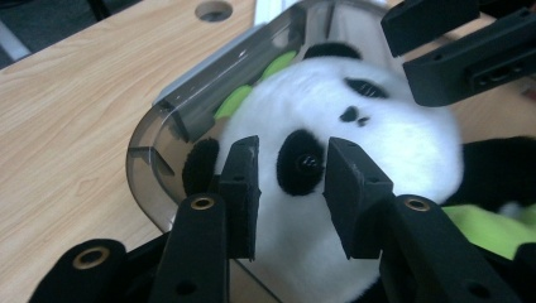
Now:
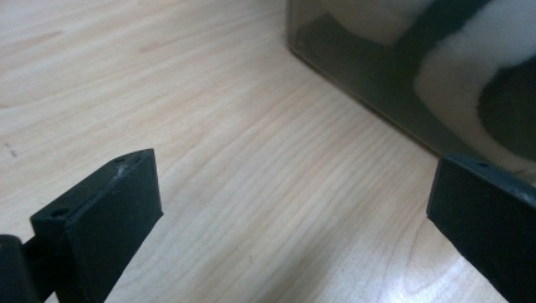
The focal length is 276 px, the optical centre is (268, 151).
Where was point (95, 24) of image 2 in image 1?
[32, 236]
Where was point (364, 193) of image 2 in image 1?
out of view
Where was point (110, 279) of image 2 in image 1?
on the gripper
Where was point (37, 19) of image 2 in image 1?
out of view
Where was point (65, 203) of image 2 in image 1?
on the gripper
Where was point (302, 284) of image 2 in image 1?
out of view
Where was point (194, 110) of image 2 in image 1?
out of view
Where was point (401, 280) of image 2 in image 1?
out of view
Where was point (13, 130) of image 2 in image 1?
out of view
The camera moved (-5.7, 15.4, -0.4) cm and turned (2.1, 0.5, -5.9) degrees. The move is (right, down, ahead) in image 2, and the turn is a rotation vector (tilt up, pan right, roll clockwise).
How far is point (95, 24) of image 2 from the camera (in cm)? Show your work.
In image 1: (32, 236)
Lens distortion: small
Corrected for the turn = (32, 236) rotated by (-2.1, -0.5, 5.9) degrees = (17, 222)
Disparity in y = 222 - 24 = 198 px
Pixels from centre = 222 - 151 = 71 px
Depth = (focal length × move down - pixels from centre × move ahead) / disparity = (276 × 15.4 - 71 × (-0.4)) / 198 = (4250.4 - (-28.4)) / 198 = 4278.8 / 198 = 21.6 cm
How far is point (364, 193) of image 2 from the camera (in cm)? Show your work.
In image 1: out of view, so can't triangulate
Estimated depth ≈ 15.5 cm
